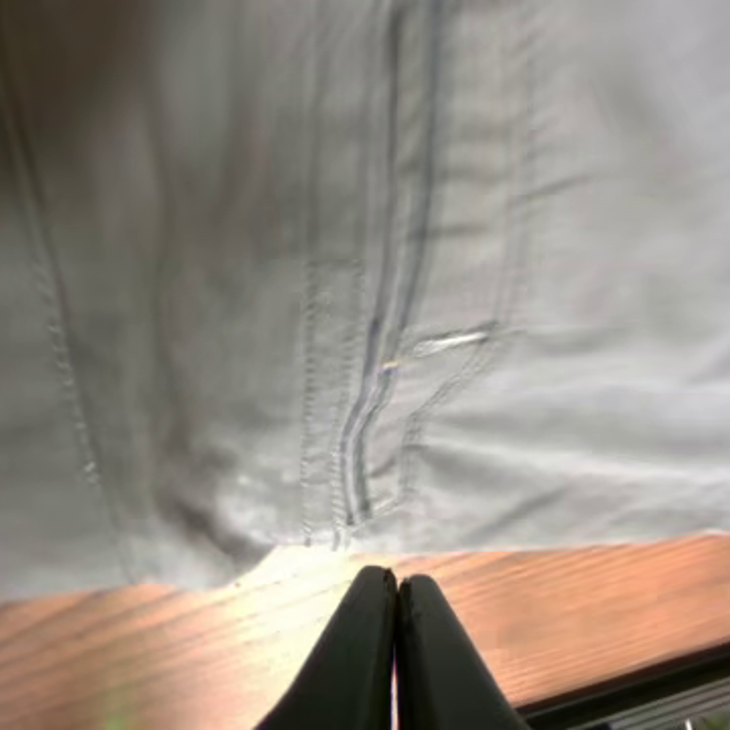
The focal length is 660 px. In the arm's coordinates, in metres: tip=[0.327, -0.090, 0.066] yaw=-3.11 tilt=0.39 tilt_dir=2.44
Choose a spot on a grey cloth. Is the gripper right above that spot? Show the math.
Grey cloth: pixel (242, 276)
Spot straight below the gripper: (299, 306)
Error right in the image ≈ -0.012 m
Error up in the image ≈ 0.008 m
Image right, in the arm's axes = (cos(yaw), sin(yaw)) = (cos(-3.11), sin(-3.11)) = (-1.000, -0.032)
Image up, in the arm's axes = (-sin(yaw), cos(yaw)) = (0.032, -1.000)
Move = error right × image right + error up × image up = -0.012 × (-1.000, -0.032) + 0.008 × (0.032, -1.000) = (0.012, -0.008) m
New position = tip + move = (0.327, -0.090) + (0.012, -0.008) = (0.339, -0.098) m
Length of the move = √(0.012² + (-0.008)²) = 0.014 m
Lined up (within 0.02 m)? 0.014 < 0.02, so yes
